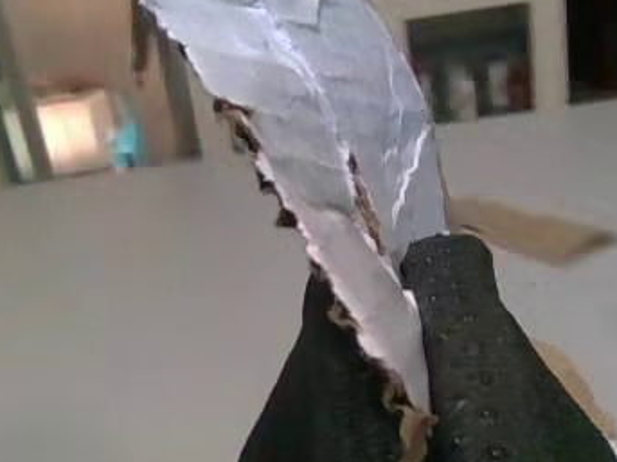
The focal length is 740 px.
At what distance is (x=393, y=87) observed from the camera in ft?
0.398

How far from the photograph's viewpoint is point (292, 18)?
0.337ft

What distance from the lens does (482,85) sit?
1.280 metres

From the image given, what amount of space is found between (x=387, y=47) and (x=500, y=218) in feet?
1.514

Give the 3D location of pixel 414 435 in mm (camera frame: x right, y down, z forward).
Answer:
(9, 18, 63)

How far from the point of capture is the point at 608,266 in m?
0.466

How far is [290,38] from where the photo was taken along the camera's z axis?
99 mm

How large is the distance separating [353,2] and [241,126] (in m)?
0.058

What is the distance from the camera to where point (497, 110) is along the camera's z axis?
1294 mm

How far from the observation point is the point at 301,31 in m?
0.103

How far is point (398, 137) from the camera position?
11.4 cm

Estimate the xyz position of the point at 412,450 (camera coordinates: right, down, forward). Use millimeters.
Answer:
(9, 19, 62)

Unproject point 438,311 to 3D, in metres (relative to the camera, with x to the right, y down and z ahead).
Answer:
(0.013, 0.008, 0.075)

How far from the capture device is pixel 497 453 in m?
0.060
